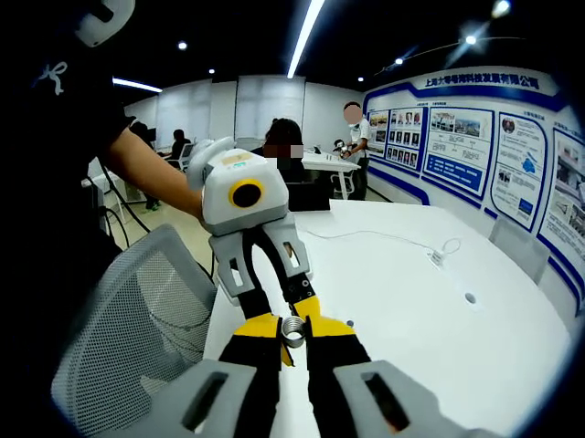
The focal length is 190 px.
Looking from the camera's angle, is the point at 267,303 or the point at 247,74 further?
the point at 247,74

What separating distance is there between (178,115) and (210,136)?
1.156m

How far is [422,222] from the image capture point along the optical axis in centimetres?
74.0

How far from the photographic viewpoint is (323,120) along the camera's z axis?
4.210m

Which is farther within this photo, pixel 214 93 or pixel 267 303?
pixel 214 93

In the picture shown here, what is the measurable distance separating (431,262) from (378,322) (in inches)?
12.33

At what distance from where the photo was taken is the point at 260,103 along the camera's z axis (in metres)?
3.883

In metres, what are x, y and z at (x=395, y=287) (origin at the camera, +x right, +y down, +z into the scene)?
(0.225, 0.140, 0.377)

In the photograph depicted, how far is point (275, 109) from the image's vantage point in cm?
399.4

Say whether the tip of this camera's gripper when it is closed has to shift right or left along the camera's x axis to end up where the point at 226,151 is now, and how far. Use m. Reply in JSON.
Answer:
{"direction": "left", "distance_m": 0.068}

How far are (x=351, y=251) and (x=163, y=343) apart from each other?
48.7 cm

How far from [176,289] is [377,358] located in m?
0.354

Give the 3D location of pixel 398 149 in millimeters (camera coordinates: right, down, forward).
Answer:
(1873, -1408, 2971)

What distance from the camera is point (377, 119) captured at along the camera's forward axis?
137.32 inches

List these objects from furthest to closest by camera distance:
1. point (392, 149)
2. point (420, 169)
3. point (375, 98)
1. point (375, 98)
2. point (392, 149)
3. point (420, 169)

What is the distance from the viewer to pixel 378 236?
592 mm

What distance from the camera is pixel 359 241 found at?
562mm

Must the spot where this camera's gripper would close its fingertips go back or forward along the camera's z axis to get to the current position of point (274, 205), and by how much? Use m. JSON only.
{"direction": "forward", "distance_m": 0.040}

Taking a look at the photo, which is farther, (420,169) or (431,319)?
(420,169)

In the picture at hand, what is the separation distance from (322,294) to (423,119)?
3.169 m

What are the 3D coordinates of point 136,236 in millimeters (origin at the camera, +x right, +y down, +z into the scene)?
(-2039, 141, 1841)

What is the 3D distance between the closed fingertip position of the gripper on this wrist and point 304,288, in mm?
28

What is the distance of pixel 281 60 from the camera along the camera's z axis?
307.2 cm

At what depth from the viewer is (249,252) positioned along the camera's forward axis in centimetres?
18.2

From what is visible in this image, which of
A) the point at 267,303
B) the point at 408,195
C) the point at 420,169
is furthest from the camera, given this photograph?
the point at 408,195

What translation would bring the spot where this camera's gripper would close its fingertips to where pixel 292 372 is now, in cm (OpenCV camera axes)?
(-0.8, 14.5, 8.7)

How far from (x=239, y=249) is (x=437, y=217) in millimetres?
1031
